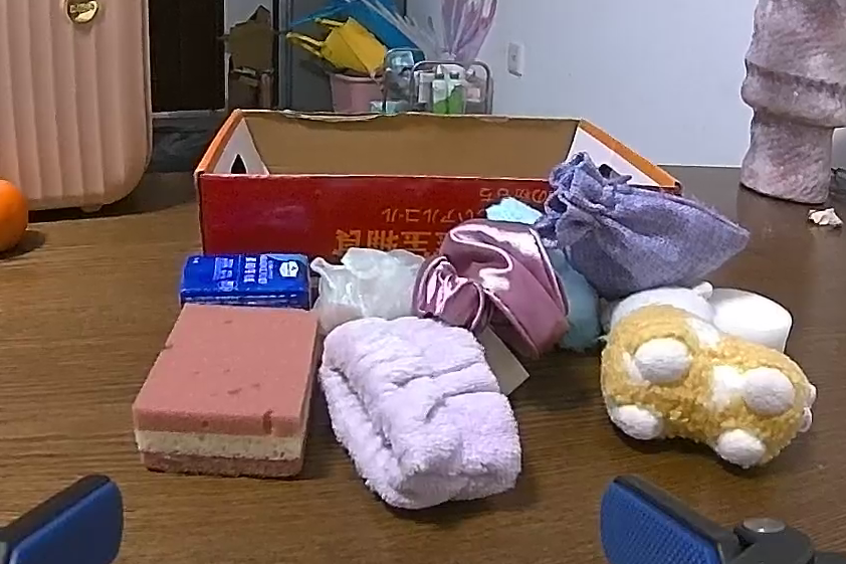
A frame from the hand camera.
In reality, the lilac fluffy towel at (420, 413) is 6.6 cm wide.
From the camera's viewpoint, the farther of the lilac fluffy towel at (420, 413) and the red cardboard box is the red cardboard box.
The photo places the blue carton at (236, 276) at a depth of 42.3 cm.
Width-wise, the pink sponge comes in at 7.1 cm.
From the viewpoint of this photo, the pink sponge is 29.5 cm away.
